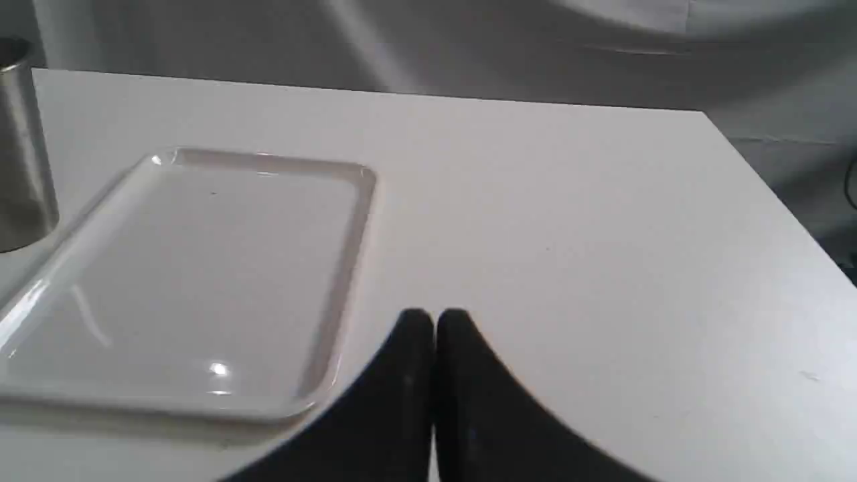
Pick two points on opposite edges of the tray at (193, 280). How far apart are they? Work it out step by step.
True size: about 19.7 cm
Edge pixels: (35, 266), (348, 296)
Apparent size = sqrt((348 - 35)^2 + (296 - 266)^2) = 314 px
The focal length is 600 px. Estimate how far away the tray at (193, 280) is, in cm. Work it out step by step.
Distance from the camera = focal length * true size / apparent size = 600 * 19.7 / 314 = 37.6 cm
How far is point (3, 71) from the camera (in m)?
0.351
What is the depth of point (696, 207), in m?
0.533
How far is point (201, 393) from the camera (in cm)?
31.3
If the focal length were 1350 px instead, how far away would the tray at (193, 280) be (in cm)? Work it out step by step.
Distance from the camera = focal length * true size / apparent size = 1350 * 19.7 / 314 = 84.7 cm
